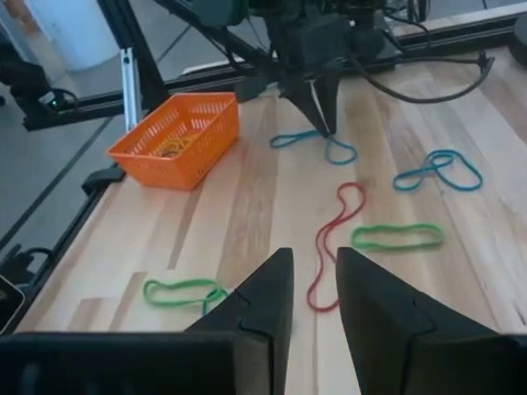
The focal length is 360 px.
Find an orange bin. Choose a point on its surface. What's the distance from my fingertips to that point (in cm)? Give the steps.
Where the fingertips would meet: at (315, 261), depth ~ 10.9 cm
Orange bin: at (186, 154), depth ~ 39.7 cm
Ahead = object depth - fingertip depth = 39.7 - 10.9 = 28.8 cm
Right of the fingertips ~ -11.6 cm
Down from the fingertips ~ -7.0 cm
Total distance = sqrt(ahead**2 + right**2 + down**2) = sqrt(28.8**2 + (-11.6)**2 + (-7.0)**2) = 31.8 cm
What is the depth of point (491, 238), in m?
0.287
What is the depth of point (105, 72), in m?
3.580
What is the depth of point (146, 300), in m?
0.314
